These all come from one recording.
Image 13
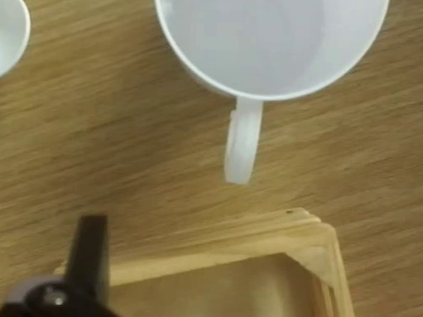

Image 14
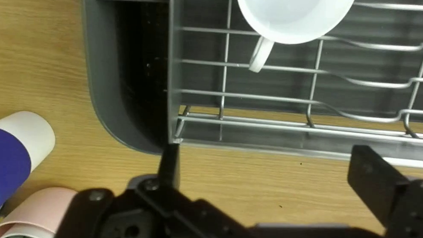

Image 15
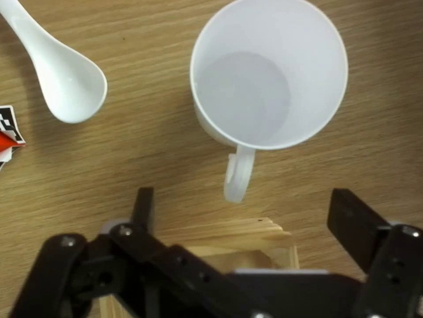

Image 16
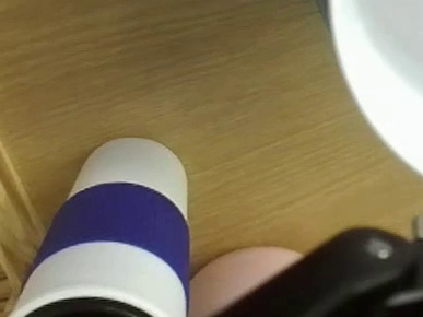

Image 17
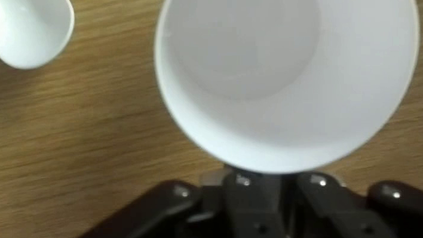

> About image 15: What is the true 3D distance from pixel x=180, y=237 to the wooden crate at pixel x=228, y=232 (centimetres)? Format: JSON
{"result_cm": 3.3}
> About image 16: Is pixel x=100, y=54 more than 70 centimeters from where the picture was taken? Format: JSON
{"result": false}
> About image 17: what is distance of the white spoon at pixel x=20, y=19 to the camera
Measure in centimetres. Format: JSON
{"result_cm": 20.2}
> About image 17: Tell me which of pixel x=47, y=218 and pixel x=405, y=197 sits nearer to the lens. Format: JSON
{"result": "pixel x=405, y=197"}
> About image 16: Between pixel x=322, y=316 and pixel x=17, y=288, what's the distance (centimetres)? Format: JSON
{"result_cm": 44.5}
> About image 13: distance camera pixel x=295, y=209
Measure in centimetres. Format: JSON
{"result_cm": 26.7}
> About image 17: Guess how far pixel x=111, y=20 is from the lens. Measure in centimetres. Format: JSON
{"result_cm": 21.7}
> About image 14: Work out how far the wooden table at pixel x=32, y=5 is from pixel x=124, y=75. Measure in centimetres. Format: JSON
{"result_cm": 18.3}
